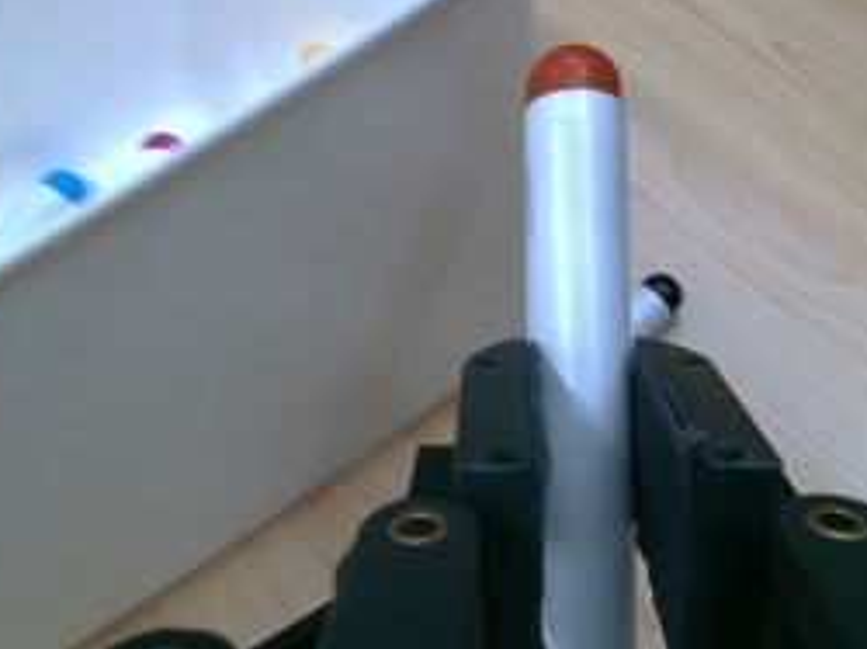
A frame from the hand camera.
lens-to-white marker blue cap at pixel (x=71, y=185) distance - 0.27 m
